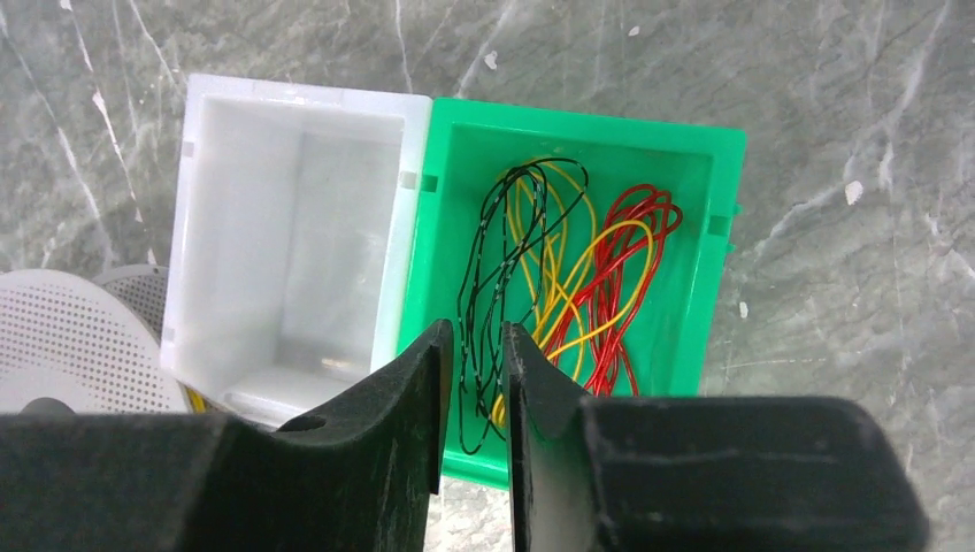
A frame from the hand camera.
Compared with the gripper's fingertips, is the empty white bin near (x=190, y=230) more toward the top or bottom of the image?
Top.

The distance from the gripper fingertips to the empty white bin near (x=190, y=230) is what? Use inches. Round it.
7 inches.

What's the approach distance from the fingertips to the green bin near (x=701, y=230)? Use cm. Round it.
5 centimetres.

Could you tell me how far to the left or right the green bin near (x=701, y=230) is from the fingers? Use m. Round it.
Right by 0.08 metres.

